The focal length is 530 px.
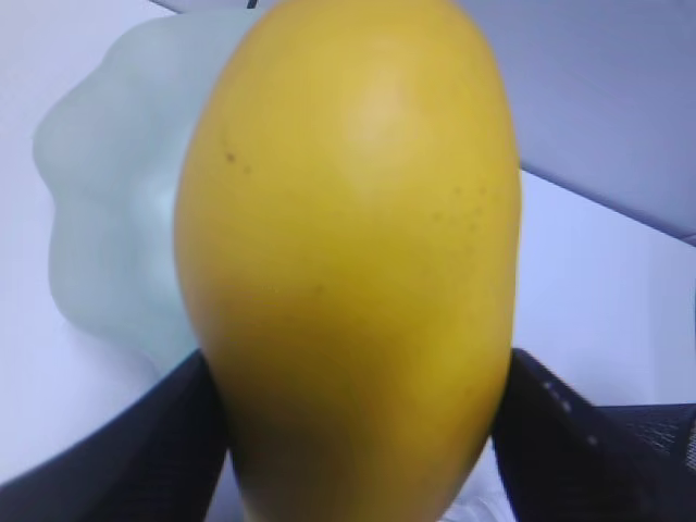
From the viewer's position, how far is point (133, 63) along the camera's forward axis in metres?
0.250

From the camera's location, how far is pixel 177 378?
3.91 inches

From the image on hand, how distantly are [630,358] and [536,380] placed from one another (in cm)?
32.9

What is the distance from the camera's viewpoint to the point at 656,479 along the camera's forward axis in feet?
0.228

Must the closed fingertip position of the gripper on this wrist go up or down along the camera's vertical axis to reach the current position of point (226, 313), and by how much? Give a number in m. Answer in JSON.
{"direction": "up", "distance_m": 0.021}

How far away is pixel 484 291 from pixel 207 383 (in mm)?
54

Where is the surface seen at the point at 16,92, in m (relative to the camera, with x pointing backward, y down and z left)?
(-0.272, -0.075, 0.167)

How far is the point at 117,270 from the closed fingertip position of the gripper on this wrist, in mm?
166

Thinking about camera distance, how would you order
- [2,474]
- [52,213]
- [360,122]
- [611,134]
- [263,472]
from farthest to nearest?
[611,134], [52,213], [2,474], [263,472], [360,122]

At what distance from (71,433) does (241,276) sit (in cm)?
21.0

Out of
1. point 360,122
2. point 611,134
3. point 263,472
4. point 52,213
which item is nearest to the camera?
point 360,122

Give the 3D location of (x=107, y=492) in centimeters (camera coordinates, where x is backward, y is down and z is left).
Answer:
(-6.6, 3.1, 3.0)

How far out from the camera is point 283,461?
0.092 metres

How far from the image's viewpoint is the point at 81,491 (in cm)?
6.6

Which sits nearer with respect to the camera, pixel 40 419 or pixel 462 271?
pixel 462 271

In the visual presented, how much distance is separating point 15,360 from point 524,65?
305 mm

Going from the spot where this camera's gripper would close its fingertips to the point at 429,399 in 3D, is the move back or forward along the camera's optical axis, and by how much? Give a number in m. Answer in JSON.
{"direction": "back", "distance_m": 0.036}

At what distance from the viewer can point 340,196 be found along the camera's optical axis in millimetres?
71

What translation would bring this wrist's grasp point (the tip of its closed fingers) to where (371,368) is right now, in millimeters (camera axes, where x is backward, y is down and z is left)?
(41, -13, -1)

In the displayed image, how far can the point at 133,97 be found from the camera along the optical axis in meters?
0.254

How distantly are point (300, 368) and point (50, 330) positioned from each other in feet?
0.699

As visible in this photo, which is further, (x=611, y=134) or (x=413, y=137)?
(x=611, y=134)

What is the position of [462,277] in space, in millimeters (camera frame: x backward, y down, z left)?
(-79, 5, -17)

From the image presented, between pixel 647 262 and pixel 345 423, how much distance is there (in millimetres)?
403

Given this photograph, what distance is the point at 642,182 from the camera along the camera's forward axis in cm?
40.0

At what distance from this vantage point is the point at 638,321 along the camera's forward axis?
393mm

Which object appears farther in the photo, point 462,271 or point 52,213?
point 52,213
